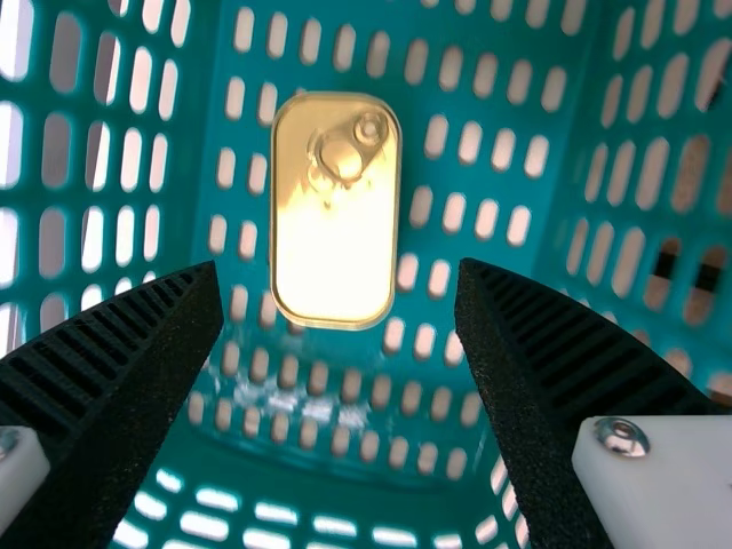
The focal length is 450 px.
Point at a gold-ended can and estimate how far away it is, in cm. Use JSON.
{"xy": [336, 142], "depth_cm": 19.9}
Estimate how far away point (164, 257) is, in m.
0.242
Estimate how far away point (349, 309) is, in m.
0.211
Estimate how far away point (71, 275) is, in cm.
19.2
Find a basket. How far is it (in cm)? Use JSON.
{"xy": [565, 122], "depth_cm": 22.9}
